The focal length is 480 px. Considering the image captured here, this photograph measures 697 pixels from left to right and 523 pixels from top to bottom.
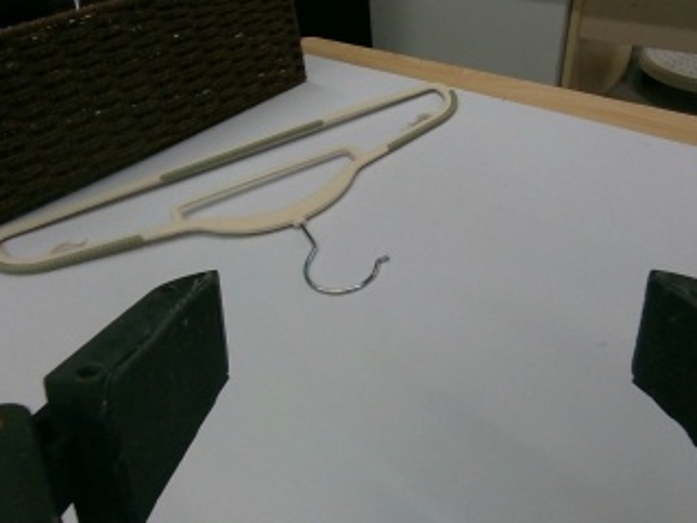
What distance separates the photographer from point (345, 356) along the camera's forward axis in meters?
0.249

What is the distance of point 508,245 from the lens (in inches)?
11.50

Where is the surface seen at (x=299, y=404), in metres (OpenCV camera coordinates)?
(-0.023, 0.069, 0.232)

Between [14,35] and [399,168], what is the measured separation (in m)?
0.289

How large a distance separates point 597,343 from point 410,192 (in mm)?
171

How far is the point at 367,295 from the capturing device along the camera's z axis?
0.916ft

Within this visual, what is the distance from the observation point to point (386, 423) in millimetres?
216

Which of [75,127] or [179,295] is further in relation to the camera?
[75,127]

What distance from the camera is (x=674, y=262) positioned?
10.21 inches

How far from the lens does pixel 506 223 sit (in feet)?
1.010

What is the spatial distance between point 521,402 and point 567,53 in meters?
1.446

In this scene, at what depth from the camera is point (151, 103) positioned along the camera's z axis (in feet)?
1.404

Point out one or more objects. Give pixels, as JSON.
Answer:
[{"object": "cream hanger", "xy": [221, 181]}]

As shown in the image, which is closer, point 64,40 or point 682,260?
point 682,260

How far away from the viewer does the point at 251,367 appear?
253 millimetres

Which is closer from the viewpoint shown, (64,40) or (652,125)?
(64,40)

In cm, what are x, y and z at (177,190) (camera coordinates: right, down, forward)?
(-13.9, -5.8, 39.8)

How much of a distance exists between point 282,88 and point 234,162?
0.464 feet
